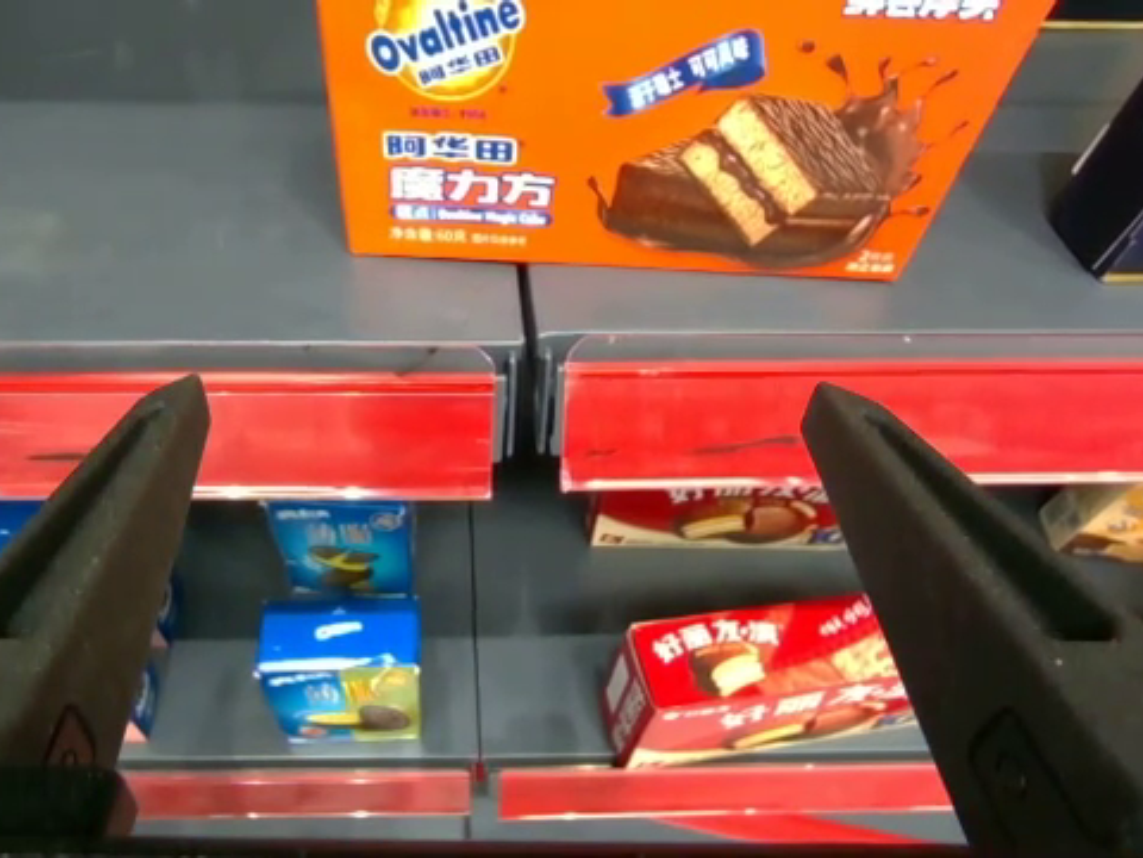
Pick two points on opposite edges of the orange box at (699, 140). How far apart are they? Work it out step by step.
Actual span ≈ 17.1 cm
Opposite edges: (334, 140), (977, 140)
Apparent span = 977 - 334 = 643 px
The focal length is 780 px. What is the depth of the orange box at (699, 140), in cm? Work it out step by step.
Depth = focal length * actual span / apparent span = 780 * 17.1 / 643 = 20.7 cm
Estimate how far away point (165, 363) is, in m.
0.231
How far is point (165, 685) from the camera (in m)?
0.567
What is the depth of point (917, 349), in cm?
22.8
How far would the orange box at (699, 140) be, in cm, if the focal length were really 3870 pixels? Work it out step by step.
Depth = focal length * actual span / apparent span = 3870 * 17.1 / 643 = 102.9 cm
